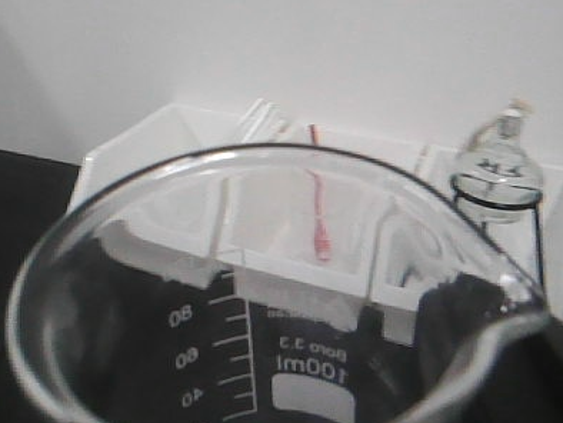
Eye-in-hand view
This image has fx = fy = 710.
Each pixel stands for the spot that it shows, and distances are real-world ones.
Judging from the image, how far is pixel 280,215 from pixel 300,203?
Approximately 0.6 cm.

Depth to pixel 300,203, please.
It's about 13.8 cm away.

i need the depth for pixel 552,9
About 68.0 cm.

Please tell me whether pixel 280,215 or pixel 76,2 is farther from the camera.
Pixel 76,2 is the farther one.

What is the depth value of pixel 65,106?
About 92.3 cm from the camera.

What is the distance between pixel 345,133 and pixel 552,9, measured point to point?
Looks like 25.2 cm.

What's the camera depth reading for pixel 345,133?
Pixel 345,133 sits about 80.4 cm away.

